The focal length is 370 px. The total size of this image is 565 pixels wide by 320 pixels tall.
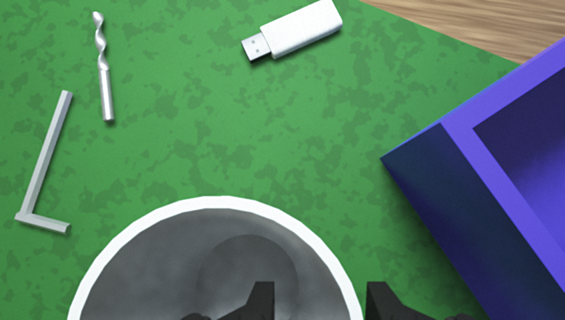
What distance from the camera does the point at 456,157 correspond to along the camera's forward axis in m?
0.115

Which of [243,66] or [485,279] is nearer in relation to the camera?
[485,279]

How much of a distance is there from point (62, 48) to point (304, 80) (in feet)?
0.426

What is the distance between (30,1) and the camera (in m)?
0.201

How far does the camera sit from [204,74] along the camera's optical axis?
0.193 m

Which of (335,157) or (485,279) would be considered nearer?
(485,279)

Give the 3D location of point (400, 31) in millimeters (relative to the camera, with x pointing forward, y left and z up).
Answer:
(196, -62, 68)

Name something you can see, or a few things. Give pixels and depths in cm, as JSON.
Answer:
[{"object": "plug", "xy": [293, 31], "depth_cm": 18.9}, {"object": "cup", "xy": [214, 266], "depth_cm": 17.6}, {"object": "hex key", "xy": [41, 171], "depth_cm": 18.3}]

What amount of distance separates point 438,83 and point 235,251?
13.4 cm

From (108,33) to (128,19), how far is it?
13 millimetres

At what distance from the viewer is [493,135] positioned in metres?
0.184

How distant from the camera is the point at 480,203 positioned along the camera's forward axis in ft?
0.390

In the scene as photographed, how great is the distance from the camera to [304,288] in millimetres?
159

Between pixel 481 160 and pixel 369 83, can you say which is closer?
pixel 481 160

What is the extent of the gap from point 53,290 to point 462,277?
19.7cm

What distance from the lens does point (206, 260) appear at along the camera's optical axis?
0.577 feet

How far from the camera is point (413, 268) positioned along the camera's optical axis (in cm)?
17.8

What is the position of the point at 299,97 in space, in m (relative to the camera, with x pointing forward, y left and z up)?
(0.191, -0.009, 0.032)
